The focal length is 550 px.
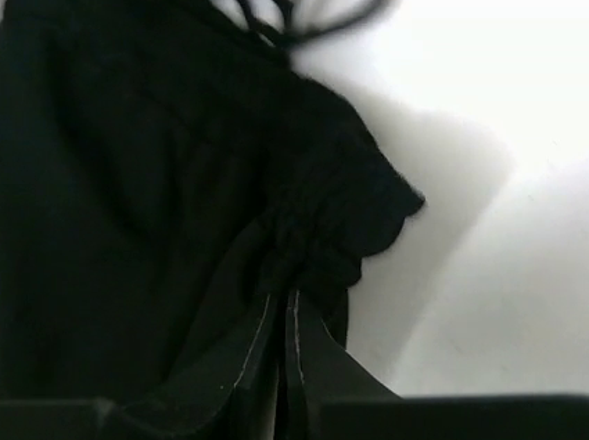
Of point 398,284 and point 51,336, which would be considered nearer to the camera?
point 398,284

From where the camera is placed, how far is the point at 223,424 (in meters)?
0.064

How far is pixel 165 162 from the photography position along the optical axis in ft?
0.850

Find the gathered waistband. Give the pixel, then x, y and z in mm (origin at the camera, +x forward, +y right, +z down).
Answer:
[322, 222], at (225, 11, 1)

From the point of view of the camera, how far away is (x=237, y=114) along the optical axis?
24.2 cm

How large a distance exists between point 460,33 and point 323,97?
59 millimetres

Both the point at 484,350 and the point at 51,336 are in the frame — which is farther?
the point at 51,336

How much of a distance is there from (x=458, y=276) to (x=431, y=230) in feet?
0.076

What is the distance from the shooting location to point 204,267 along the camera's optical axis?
0.854 feet

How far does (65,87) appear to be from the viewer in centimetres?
26.8

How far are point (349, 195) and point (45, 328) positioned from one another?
18.7 centimetres

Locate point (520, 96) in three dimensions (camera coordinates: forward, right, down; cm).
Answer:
(20.9, 8.7, -4.7)

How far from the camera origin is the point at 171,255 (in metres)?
0.269

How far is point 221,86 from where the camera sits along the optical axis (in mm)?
242

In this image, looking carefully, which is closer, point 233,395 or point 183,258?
point 233,395

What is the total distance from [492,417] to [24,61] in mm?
287

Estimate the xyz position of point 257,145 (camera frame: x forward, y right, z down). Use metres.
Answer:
(0.244, -0.016, -0.033)

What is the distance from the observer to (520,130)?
0.212 meters
